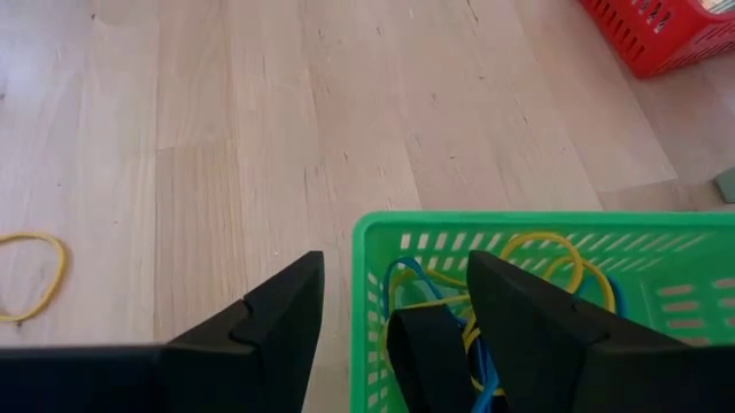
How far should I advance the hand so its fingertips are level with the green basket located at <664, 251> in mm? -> For the fingertips to be even with the green basket located at <664, 251>, the arm must advance 41mm.
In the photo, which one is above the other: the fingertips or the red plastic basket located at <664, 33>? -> The red plastic basket located at <664, 33> appears above the fingertips in the photo.
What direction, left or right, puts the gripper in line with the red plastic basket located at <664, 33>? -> Relative to the end effector, the red plastic basket located at <664, 33> falls on the right.
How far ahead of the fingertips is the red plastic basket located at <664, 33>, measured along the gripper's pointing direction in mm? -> Moving straight along its axis, the tool tip reaches the level of the red plastic basket located at <664, 33> after 117mm.
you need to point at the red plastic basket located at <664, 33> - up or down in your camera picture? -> In this camera frame, the fingers aim at the red plastic basket located at <664, 33> once they move up.
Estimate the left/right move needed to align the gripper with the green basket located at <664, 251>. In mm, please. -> In the left-right direction, the green basket located at <664, 251> is displaced from the claw by 112mm right.
